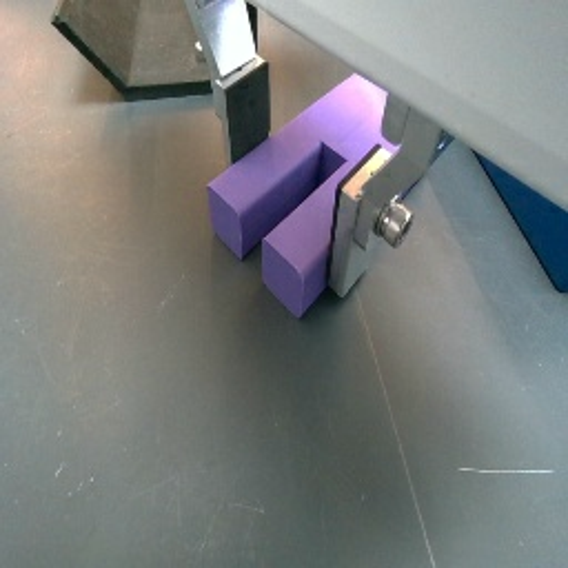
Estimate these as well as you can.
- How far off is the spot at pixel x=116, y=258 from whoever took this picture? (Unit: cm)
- approximately 14.5 centimeters
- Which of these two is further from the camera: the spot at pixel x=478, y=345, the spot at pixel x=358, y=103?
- the spot at pixel x=358, y=103
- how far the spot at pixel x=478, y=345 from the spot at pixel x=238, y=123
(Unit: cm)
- approximately 11.7 centimeters
